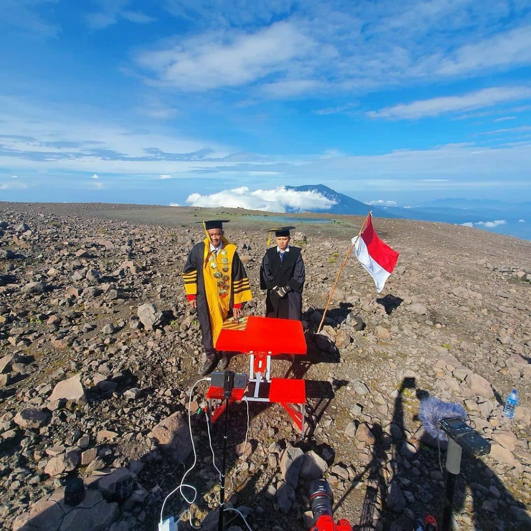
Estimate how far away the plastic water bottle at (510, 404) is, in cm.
385.2
